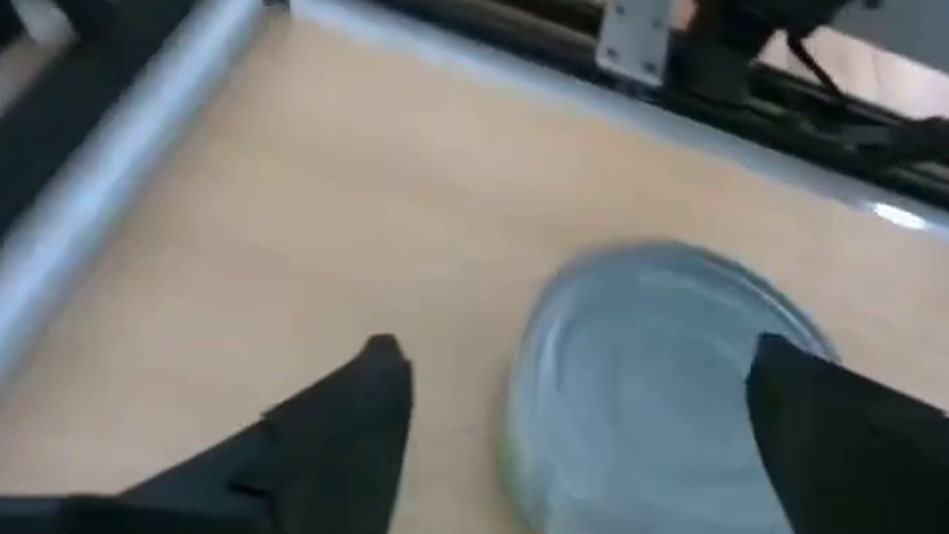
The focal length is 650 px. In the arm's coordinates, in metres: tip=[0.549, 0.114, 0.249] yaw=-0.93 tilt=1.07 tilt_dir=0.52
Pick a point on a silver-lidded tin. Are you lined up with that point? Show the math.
Silver-lidded tin: pixel (642, 493)
Going straight down, the gripper lands at: (529, 459)
Error right in the picture ≈ 0.023 m
Error up in the picture ≈ -0.008 m
Picture right, in the arm's axes = (cos(yaw), sin(yaw)) = (cos(-0.93), sin(-0.93)) = (0.598, -0.802)
Picture up, in the arm's axes = (-sin(yaw), cos(yaw)) = (0.802, 0.598)
Move = error right · picture right + error up · picture up = 0.023 · (0.598, -0.802) + (-0.008) · (0.802, 0.598) = (0.007, -0.023) m
New position = tip + move = (0.549, 0.114) + (0.007, -0.023) = (0.556, 0.091) m
Length of the move = √(0.007² + (-0.023)²) = 0.024 m
Lined up (within 0.02 m)? 0.024 ≥ 0.02, so no
